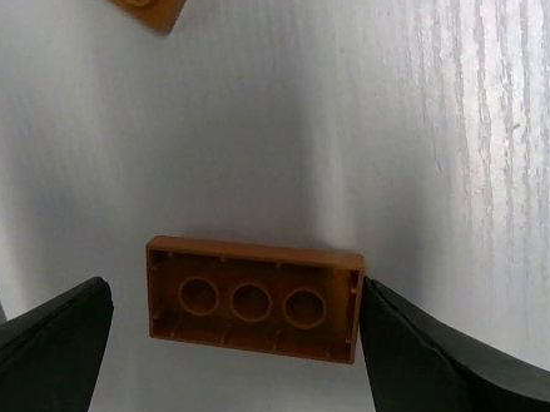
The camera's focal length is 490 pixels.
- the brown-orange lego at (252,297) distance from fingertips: 6 mm.
